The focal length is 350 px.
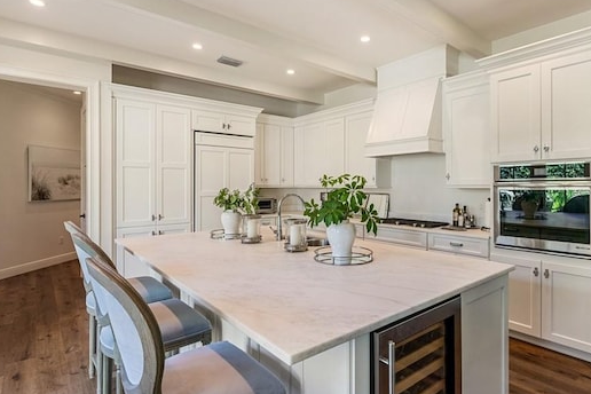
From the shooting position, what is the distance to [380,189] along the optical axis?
14.9ft

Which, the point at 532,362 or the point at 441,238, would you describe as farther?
the point at 441,238

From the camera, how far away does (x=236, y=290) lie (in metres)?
1.41

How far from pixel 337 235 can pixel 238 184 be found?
3.16m

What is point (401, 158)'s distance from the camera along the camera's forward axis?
4.30 meters

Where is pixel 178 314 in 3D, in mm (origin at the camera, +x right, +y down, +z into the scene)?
(-585, 587, 1799)

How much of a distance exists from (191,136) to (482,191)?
343cm

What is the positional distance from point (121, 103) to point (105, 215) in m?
1.24

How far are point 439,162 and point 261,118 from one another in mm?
2646

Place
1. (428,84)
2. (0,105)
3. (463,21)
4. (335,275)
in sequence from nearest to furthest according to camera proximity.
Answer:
(335,275), (463,21), (428,84), (0,105)

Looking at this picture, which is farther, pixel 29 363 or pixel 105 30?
pixel 105 30

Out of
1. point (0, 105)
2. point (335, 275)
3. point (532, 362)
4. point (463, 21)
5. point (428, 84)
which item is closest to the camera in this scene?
point (335, 275)

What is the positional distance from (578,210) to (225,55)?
12.1 feet

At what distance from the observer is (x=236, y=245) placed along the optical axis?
2.42 meters

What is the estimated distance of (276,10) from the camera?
9.47ft

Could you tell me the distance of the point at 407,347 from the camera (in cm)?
130

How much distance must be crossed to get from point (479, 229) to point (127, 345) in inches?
128

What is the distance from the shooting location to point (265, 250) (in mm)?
2237

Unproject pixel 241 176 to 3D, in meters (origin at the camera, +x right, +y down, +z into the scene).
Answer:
(-0.74, -0.28, 4.79)

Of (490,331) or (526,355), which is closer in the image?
(490,331)

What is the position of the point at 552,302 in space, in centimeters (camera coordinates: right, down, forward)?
(197, 81, 256)

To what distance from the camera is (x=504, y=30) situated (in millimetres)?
3196

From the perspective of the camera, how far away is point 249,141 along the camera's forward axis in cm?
489
